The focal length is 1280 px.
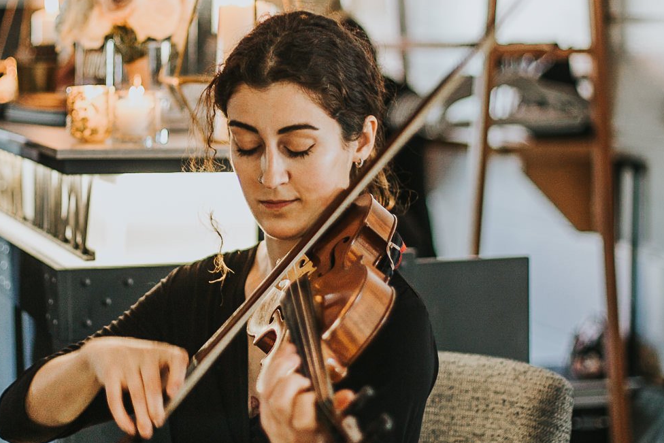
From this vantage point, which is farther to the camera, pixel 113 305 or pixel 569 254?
pixel 569 254

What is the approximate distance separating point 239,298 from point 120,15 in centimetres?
111

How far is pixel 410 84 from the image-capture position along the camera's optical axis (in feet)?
15.0

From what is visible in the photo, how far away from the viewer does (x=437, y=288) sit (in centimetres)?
202

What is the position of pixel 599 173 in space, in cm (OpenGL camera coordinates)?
(63, 11, -303)

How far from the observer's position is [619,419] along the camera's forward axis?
9.81ft

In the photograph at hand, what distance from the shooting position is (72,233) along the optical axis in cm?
220

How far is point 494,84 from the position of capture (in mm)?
3134

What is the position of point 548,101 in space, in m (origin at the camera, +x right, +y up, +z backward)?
(0.53, 0.29, -3.17)

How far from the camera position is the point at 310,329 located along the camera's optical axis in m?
1.08

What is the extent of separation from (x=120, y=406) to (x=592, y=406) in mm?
2237

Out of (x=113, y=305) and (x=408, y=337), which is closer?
(x=408, y=337)

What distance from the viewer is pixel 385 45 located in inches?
158

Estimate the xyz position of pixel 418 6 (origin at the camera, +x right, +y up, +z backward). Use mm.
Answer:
(311, 772, -4598)

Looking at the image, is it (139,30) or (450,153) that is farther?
(450,153)

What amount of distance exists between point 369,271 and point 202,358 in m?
0.18

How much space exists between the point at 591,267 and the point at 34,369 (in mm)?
2503

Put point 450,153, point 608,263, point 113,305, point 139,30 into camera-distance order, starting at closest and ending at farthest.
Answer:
point 113,305, point 139,30, point 608,263, point 450,153

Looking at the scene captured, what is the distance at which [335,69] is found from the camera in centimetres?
126

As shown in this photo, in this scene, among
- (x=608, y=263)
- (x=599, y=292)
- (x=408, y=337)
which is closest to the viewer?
(x=408, y=337)

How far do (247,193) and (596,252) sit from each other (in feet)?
8.10

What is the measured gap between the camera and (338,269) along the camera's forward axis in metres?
1.17

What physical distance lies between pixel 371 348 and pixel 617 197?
2.43 m
